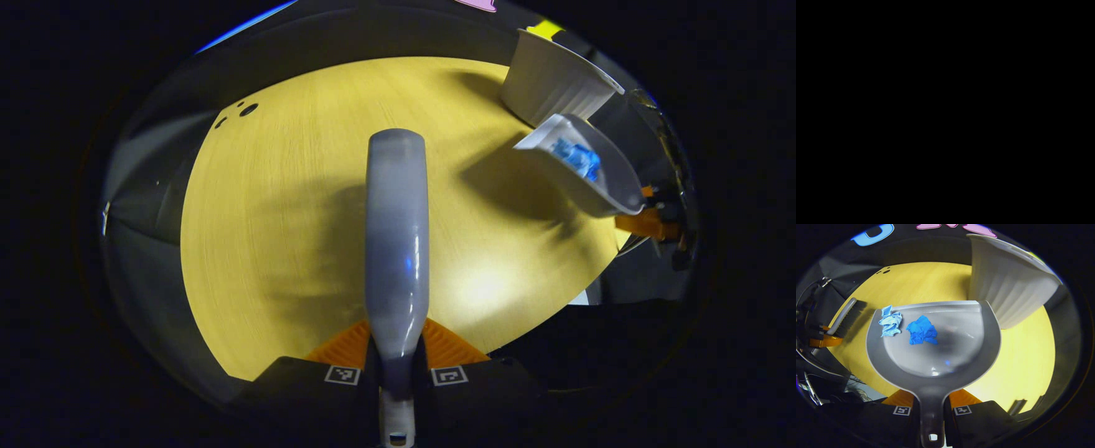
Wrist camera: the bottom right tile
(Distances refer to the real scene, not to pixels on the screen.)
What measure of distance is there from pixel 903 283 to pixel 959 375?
1.149ft

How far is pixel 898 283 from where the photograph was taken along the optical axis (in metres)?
0.283

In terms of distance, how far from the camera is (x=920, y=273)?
30.6 centimetres

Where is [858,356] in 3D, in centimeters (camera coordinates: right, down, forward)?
(-21.2, 5.8, 17.4)

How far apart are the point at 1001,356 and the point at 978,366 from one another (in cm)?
8.5

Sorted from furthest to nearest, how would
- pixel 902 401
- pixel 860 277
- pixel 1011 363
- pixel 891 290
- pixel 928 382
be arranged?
pixel 860 277 → pixel 891 290 → pixel 1011 363 → pixel 928 382 → pixel 902 401

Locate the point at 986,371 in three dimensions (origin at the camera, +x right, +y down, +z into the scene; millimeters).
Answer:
(51, 47, 107)

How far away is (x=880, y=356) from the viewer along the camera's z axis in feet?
0.414

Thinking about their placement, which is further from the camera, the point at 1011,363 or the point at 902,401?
the point at 1011,363

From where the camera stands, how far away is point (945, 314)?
0.568 feet

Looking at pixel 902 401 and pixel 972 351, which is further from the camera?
pixel 972 351

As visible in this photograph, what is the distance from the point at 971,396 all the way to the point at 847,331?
1.190 ft

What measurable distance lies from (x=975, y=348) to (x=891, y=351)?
0.456ft

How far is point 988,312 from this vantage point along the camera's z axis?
156 mm

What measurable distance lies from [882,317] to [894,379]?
0.409 ft

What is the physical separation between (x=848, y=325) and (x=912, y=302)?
0.236 m

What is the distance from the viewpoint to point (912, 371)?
0.136 m

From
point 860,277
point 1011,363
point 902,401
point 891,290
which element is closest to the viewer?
point 902,401

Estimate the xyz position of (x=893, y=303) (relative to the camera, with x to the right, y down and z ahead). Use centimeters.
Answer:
(-14.3, -10.4, 23.9)

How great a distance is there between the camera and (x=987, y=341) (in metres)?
0.147

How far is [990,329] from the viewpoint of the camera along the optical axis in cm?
14.8

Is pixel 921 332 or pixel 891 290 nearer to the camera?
pixel 921 332

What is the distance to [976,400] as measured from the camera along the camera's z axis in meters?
0.074
